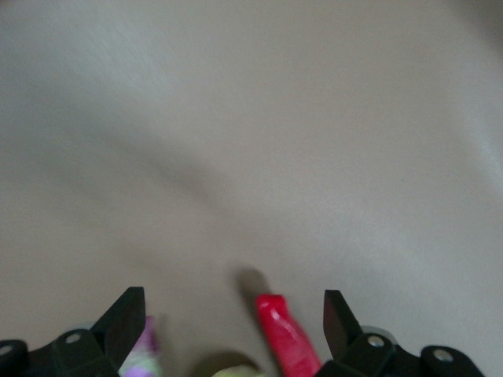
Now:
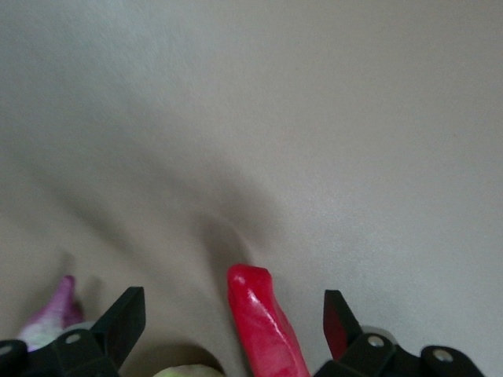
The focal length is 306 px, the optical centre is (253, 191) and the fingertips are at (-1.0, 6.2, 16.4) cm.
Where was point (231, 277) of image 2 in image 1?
[258, 303]
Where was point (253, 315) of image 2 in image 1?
[276, 326]
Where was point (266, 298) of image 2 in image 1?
[284, 313]
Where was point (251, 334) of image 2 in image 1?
[275, 340]
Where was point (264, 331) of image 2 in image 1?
[285, 337]
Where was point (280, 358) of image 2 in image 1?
[298, 354]
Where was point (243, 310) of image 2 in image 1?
[268, 324]
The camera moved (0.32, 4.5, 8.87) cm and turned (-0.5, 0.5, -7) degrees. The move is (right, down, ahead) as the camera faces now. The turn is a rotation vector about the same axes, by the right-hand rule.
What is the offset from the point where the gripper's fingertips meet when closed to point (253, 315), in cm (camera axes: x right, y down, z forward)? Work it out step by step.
Same point in image 1: (276, 326)
Lens distortion: small, but the point shifts too little to triangulate reliably
Estimated depth ≈ 16.5 cm
Right of the camera = (x - centre x) · depth / focal length = (253 - 253) · 16.5 / 306 = 0.0 cm
Down from the camera = (y - centre y) · depth / focal length = (315 - 191) · 16.5 / 306 = 6.7 cm
From the fingertips = (right, down, depth) - fingertips = (0.0, 6.7, 16.5) - (-1.0, 6.2, 16.4) = (1.0, 0.5, 0.1) cm
Between the fingers? yes
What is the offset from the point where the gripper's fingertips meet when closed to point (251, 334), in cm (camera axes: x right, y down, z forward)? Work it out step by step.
Same point in image 1: (275, 340)
Lens distortion: small
Without the rotation = (275, 340) rotated by (0.5, -0.5, 7) degrees = (254, 338)
Shift in y = 338 - 334 = 4 px, too small to triangulate
Estimated depth ≈ 16.8 cm
Right of the camera = (x - centre x) · depth / focal length = (251 - 253) · 16.8 / 306 = -0.1 cm
Down from the camera = (y - centre y) · depth / focal length = (334 - 191) · 16.8 / 306 = 7.9 cm
From the fingertips = (right, down, depth) - fingertips = (-0.1, 7.9, 16.8) - (-1.0, 6.2, 16.4) = (0.9, 1.7, 0.4) cm
Between the fingers? maybe
